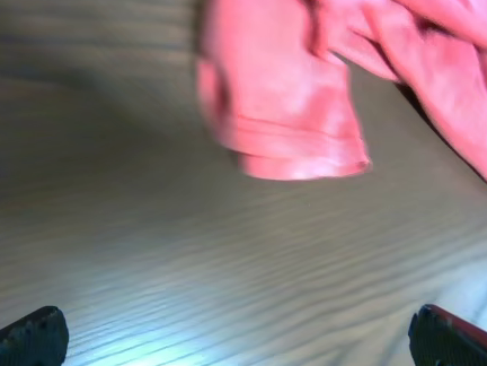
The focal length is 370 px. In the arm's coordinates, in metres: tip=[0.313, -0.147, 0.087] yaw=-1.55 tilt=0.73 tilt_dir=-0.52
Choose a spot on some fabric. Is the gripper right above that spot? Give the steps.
Fabric: pixel (461, 44)
Where the gripper would land: (157, 290)
Gap right in the image: about 0.196 m
Gap up in the image: about 0.163 m
Image right, in the arm's axes = (cos(yaw), sin(yaw)) = (cos(-1.55), sin(-1.55)) = (0.021, -1.000)
Image up, in the arm's axes = (-sin(yaw), cos(yaw)) = (1.000, 0.021)
Move = gap right * image right + gap up * image up = 0.196 * (0.021, -1.000) + 0.163 * (1.000, 0.021) = (0.167, -0.193) m
Goal = tip + move = (0.313, -0.147) + (0.167, -0.193) = (0.480, -0.340) m
Length of the move = sqrt(0.167^2 + (-0.193)^2) = 0.255 m
Lined up (within 0.02 m)? 0.255 >= 0.02, so no
